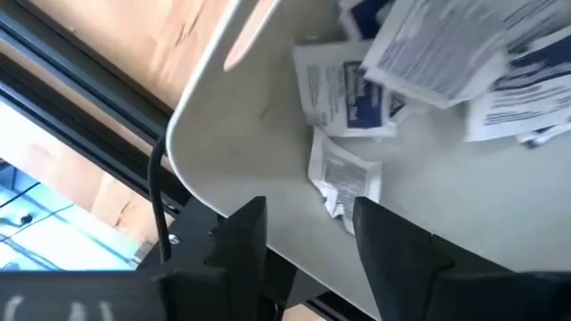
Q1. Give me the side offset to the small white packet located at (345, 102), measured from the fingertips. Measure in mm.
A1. right: 20

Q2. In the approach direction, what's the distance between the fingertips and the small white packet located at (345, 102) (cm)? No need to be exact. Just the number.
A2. 6

